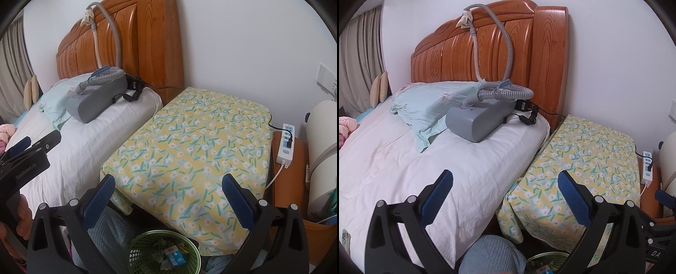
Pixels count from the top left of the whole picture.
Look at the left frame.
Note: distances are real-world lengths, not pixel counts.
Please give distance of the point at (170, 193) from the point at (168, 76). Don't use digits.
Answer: four hundred twenty-five millimetres
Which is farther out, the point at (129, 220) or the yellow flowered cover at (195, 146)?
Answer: the point at (129, 220)
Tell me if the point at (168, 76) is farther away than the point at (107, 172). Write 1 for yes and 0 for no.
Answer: 1
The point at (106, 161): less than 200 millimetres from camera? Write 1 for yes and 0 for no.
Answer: 0
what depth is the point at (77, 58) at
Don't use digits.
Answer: six hundred fifty-three millimetres
